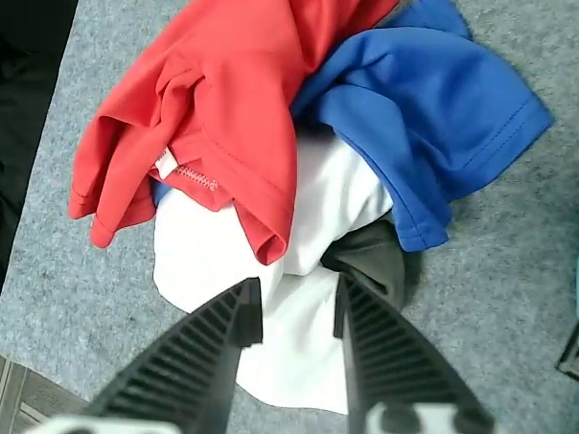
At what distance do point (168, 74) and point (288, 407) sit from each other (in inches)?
8.75

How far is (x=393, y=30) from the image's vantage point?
242 millimetres

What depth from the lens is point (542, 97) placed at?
0.823ft

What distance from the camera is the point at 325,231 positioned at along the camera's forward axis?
230 mm

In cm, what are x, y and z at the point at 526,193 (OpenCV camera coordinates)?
(13.6, -1.4, 24.9)

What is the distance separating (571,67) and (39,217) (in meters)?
0.429

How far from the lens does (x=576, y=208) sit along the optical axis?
239mm

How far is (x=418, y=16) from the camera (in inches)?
10.95

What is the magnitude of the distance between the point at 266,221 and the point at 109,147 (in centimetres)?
14.0

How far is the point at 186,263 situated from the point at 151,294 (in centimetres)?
9.5

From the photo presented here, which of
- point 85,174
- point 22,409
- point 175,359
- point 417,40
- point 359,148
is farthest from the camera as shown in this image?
point 22,409

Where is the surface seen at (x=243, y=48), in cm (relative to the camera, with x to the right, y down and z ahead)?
(-2.2, -8.2, 21.1)

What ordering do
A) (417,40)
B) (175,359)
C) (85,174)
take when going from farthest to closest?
(85,174) > (417,40) > (175,359)

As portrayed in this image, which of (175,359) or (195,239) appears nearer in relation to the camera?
(175,359)

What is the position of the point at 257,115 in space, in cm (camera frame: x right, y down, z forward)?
(-1.5, -4.8, 20.4)

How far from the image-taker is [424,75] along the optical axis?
0.806 ft

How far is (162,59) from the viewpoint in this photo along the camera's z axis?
0.840 ft

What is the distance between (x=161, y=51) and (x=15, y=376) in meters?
1.356

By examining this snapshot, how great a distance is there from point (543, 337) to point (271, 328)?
0.485 feet

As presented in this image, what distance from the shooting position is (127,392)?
3.35 inches

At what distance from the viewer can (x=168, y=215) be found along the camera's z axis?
0.284 m

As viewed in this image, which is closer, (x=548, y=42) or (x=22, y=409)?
(x=548, y=42)
